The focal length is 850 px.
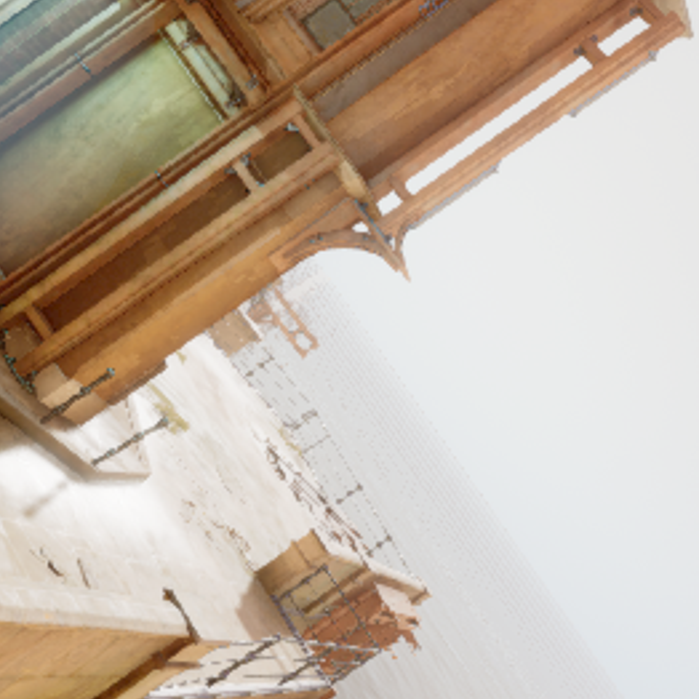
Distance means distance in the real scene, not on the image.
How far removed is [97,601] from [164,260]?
5.29 m

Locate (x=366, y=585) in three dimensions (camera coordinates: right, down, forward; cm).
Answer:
(38, 482, 1684)

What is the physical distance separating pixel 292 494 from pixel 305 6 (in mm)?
11332

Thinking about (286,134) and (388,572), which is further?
(388,572)

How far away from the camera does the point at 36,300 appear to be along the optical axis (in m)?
10.8

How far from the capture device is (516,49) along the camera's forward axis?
10.7 metres

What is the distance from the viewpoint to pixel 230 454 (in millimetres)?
17846

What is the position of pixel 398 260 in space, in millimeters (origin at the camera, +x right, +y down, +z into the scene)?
(633, -927, 10096)

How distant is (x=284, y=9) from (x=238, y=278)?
3.67 meters

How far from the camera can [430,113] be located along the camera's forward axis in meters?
10.8

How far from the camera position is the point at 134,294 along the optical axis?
10656 millimetres

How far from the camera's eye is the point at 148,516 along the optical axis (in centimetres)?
1155

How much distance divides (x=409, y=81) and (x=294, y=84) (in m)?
1.33

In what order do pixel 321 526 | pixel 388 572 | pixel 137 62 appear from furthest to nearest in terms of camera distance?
pixel 321 526 > pixel 388 572 > pixel 137 62

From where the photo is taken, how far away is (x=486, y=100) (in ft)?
35.4

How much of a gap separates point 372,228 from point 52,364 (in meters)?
4.06

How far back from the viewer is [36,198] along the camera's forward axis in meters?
11.7

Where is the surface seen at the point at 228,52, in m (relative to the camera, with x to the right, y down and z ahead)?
(-1.27, -3.29, 11.14)

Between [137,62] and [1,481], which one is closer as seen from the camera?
[1,481]

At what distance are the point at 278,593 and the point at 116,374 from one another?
15.6 ft

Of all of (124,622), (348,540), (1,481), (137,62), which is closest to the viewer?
(124,622)

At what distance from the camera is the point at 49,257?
36.5 ft

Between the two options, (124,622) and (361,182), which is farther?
(361,182)
